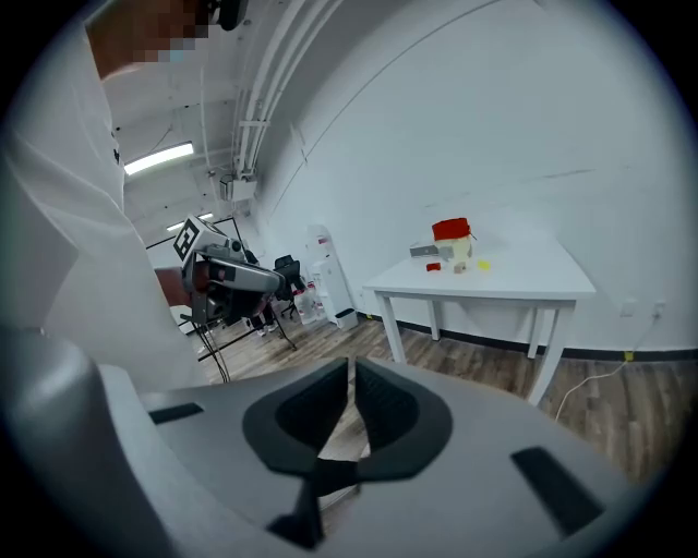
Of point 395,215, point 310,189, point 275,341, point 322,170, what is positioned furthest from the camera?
point 275,341

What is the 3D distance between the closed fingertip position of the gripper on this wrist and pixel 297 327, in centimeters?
247.0

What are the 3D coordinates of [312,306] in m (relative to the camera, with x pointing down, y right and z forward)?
(0.454, -0.532, 2.409)

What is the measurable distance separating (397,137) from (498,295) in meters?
1.141

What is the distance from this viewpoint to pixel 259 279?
19.2 cm

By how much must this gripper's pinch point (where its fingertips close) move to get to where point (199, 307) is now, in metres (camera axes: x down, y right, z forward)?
(-0.007, -0.211, 0.083)

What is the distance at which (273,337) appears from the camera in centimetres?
225.4

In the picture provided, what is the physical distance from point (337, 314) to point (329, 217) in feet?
3.741

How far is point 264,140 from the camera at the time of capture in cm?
231.5

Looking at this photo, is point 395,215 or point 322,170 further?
point 322,170

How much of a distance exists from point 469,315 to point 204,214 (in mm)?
5239

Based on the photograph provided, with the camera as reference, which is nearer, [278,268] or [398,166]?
[398,166]

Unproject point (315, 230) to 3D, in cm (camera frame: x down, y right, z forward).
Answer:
(-55.1, -38.4, 190.0)

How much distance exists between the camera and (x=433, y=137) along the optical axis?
0.741 m

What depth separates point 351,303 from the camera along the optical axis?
6.968ft

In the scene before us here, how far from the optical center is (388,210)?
1.216 metres

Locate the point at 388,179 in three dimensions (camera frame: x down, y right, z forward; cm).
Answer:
(-72.5, 30.4, 109.9)

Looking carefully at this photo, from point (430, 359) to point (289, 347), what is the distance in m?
1.553

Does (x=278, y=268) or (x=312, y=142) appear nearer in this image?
(x=312, y=142)

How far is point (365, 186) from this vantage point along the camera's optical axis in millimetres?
1279

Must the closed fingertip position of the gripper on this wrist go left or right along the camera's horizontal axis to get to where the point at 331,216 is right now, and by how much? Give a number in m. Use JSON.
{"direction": "left", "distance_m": 0.185}

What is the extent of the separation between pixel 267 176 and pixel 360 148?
8.022 feet

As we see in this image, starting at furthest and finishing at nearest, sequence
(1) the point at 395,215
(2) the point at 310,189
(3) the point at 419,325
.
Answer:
(2) the point at 310,189 → (3) the point at 419,325 → (1) the point at 395,215

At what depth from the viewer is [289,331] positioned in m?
2.264

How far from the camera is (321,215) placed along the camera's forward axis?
1915 mm

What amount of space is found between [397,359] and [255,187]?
4.297m

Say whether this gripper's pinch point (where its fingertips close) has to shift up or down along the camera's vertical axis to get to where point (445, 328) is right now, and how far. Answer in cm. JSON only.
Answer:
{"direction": "down", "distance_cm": 36.6}
